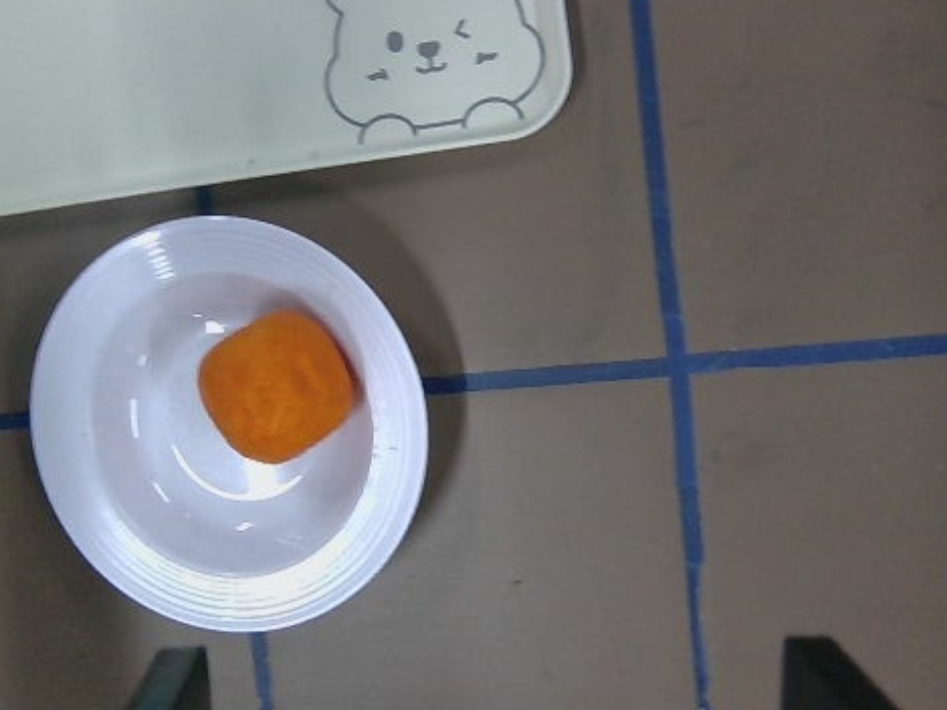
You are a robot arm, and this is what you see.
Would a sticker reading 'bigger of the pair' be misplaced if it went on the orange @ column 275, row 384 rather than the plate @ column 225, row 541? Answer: Yes.
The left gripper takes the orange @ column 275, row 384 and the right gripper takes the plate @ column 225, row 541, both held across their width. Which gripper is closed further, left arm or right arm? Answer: Left arm.
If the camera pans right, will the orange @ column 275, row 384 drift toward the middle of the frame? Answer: No.
